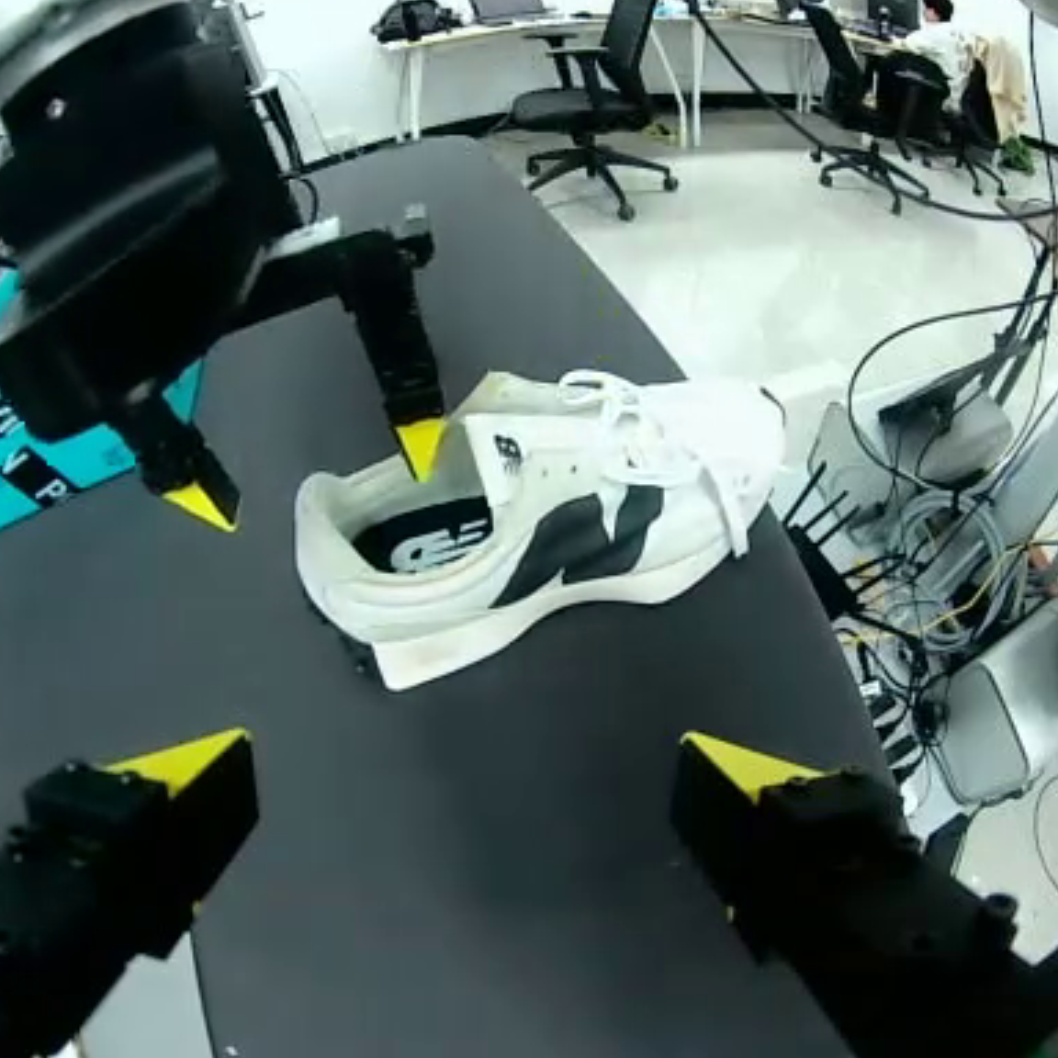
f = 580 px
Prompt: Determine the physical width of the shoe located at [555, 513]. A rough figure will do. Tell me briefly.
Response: Around 130 millimeters across.

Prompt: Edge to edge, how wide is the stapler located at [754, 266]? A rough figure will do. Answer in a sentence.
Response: I don't see a stapler.

